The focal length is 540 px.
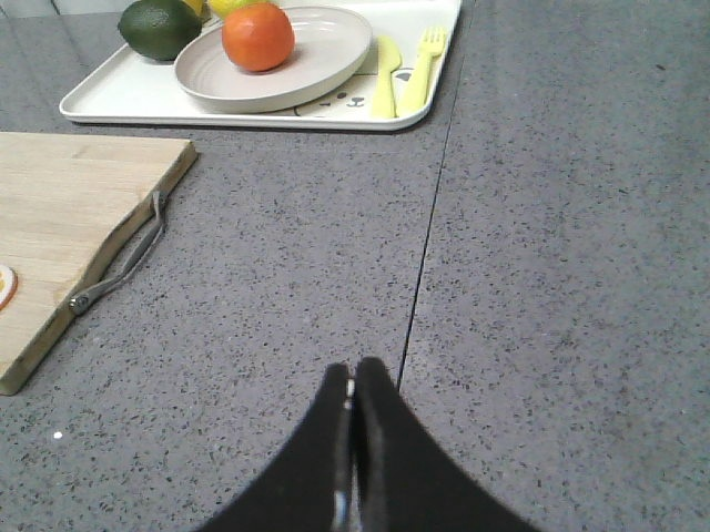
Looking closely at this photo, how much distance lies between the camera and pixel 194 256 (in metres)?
0.383

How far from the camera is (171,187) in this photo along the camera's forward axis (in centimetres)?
44.1

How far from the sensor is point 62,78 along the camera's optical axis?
0.625 metres

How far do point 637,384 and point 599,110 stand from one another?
25.2cm

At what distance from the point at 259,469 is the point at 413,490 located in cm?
22.0

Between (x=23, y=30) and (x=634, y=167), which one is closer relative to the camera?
(x=634, y=167)

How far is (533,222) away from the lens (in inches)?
14.25

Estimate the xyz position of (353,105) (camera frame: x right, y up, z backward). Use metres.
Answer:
(0.001, 0.133, -0.492)

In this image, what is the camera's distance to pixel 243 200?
421mm

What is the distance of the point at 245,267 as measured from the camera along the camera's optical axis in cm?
36.8

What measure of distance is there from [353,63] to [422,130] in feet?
0.346

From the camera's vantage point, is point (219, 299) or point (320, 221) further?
point (320, 221)

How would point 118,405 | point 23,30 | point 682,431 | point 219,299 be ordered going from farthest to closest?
point 23,30 > point 219,299 > point 118,405 > point 682,431

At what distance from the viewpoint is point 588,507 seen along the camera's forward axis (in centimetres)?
23.6

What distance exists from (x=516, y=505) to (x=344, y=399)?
184 mm

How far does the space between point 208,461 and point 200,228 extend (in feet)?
0.600

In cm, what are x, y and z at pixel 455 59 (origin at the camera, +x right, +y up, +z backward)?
(10.1, 18.9, -53.4)

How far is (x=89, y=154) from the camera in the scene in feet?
1.543

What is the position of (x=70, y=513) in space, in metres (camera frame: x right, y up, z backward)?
(-0.136, -0.126, -0.266)

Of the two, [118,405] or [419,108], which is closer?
[118,405]

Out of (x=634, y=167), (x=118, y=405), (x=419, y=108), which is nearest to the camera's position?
(x=118, y=405)

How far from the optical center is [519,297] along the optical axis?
12.59 inches

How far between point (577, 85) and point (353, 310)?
298 mm
